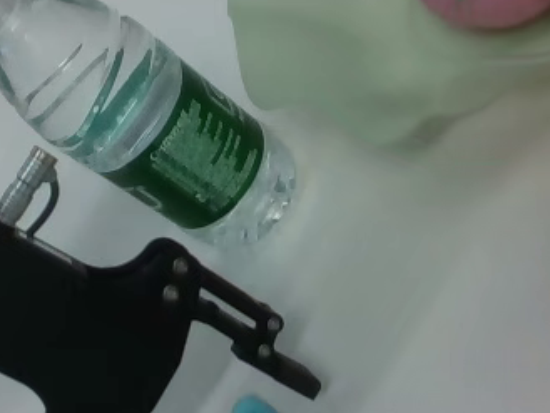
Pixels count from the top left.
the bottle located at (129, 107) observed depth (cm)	38.9
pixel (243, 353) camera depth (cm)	37.4
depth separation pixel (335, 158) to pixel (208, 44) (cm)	10.8
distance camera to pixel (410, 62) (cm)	44.2
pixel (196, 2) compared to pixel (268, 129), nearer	pixel (268, 129)
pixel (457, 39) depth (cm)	42.9
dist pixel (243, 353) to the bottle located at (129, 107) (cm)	10.4
